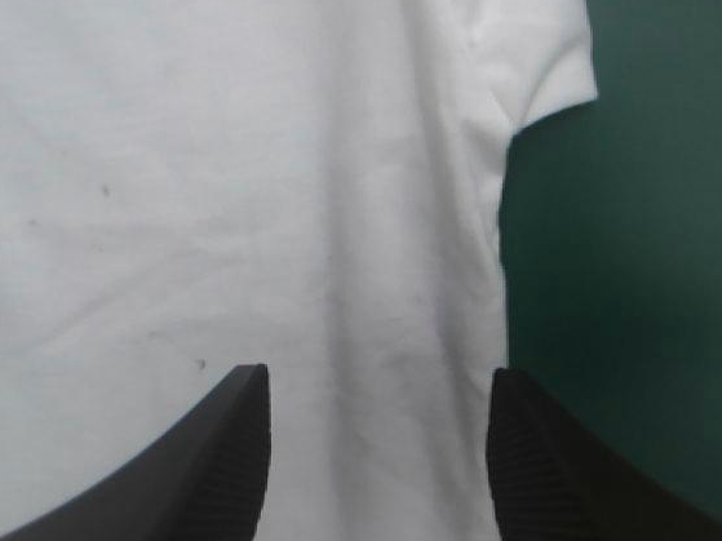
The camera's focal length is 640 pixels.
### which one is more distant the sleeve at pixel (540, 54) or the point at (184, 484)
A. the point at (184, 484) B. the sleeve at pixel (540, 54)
B.

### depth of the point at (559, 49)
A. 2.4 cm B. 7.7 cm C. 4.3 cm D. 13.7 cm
D.

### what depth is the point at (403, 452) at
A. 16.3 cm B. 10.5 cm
A.

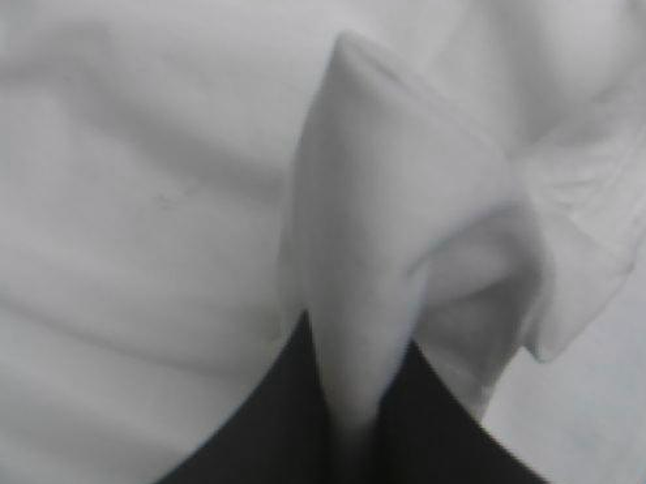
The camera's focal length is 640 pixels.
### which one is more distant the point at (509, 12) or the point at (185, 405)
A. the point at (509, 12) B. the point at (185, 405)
B.

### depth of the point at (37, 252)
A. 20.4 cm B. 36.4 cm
A.

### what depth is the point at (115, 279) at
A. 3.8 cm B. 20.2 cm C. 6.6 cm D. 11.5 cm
B.

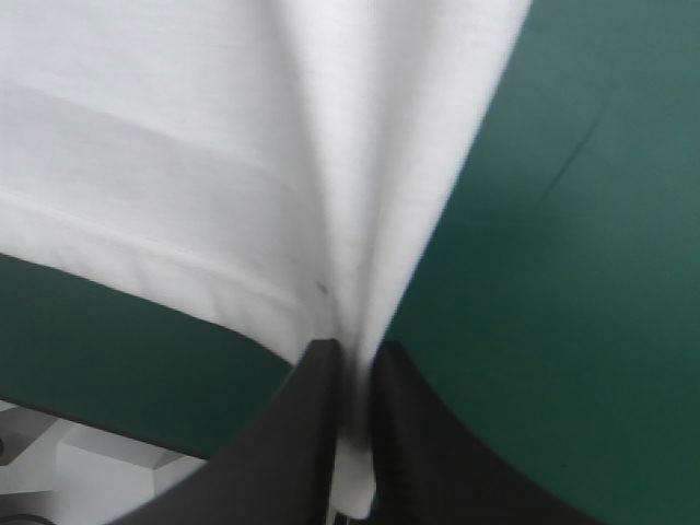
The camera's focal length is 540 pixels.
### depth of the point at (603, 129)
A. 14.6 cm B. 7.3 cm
A.

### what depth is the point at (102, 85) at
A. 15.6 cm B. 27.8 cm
A.

